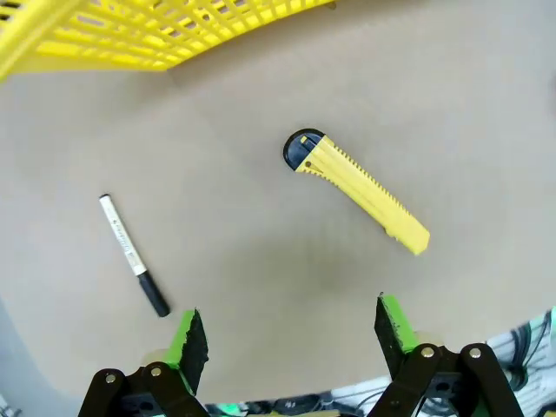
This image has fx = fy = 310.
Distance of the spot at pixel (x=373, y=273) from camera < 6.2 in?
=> no
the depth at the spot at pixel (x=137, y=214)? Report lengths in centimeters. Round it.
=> roughly 29 cm
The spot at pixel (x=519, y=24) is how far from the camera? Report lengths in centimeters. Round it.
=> roughly 19 cm
